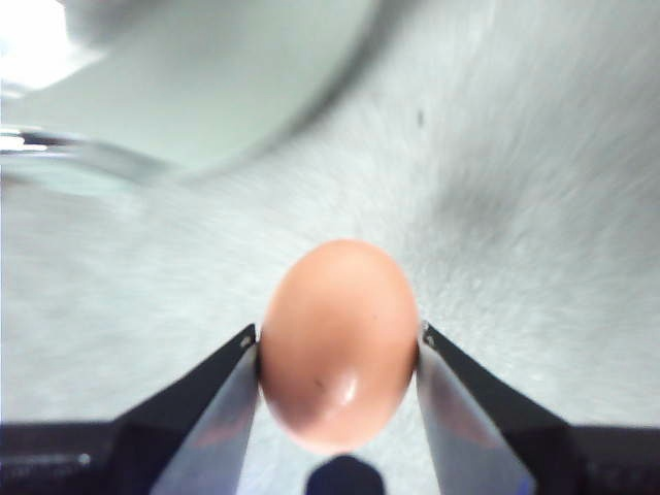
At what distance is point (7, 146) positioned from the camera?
141mm

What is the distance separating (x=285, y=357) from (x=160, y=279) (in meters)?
0.175

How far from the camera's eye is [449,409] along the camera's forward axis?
4.00 inches

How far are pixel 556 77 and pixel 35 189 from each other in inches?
11.35

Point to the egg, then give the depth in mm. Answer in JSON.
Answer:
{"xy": [339, 343], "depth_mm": 106}

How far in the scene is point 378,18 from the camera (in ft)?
0.769

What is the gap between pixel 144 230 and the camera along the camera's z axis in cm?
26.1

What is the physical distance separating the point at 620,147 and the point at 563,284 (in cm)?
6.9

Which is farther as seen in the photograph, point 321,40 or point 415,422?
point 415,422

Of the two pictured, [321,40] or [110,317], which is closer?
[321,40]

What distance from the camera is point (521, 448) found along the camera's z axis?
73 millimetres

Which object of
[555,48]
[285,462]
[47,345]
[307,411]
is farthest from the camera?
[47,345]

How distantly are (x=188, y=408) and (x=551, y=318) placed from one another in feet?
0.634

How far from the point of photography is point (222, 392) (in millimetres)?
94

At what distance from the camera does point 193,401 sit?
0.286 feet

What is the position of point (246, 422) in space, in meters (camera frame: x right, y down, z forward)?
(-0.022, 0.043, 0.114)

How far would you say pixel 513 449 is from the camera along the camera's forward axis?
0.248 feet

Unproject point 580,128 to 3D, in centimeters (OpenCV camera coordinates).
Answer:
(11.5, -5.6, 22.2)
